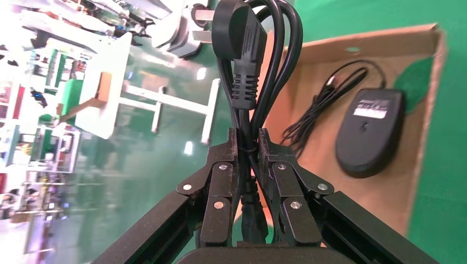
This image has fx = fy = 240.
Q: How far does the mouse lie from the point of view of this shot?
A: 261 millimetres.
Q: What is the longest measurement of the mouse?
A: 103 millimetres.
